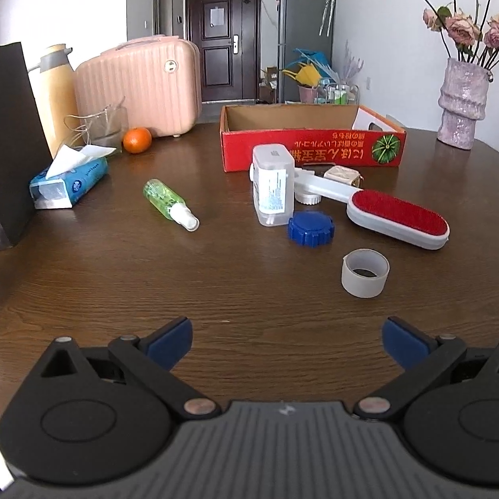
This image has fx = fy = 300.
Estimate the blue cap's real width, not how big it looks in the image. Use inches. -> 2.1 in
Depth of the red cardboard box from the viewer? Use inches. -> 18.7 in
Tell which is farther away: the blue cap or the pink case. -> the pink case
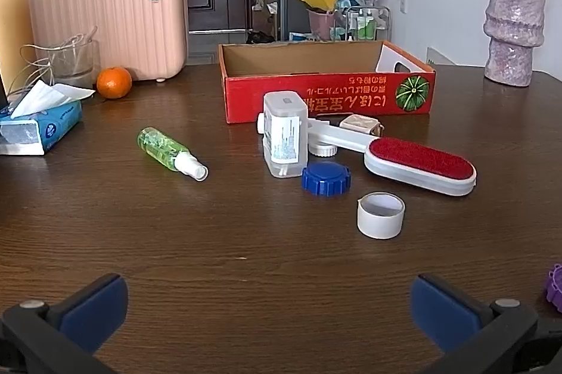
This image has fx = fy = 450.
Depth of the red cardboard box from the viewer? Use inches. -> 25.3 in
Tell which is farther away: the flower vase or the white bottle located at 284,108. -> the flower vase
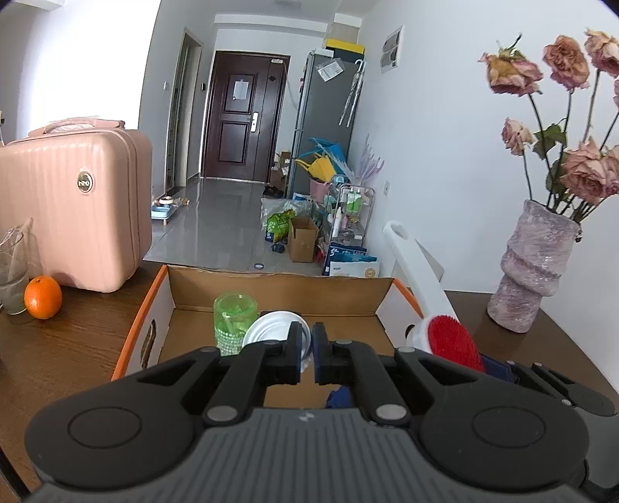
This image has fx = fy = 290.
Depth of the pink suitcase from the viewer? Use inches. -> 10.6 in
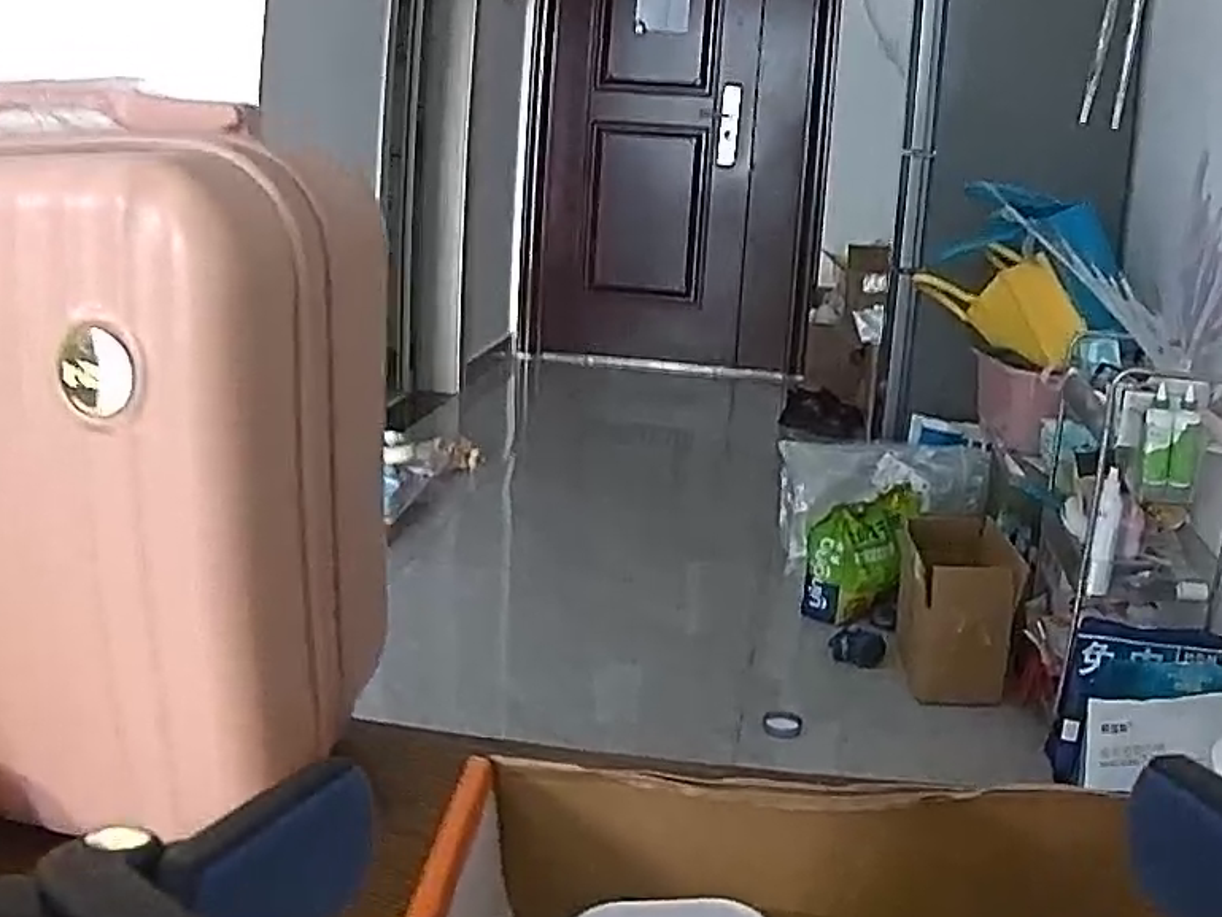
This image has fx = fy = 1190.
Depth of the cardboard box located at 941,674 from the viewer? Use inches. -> 85.8 in
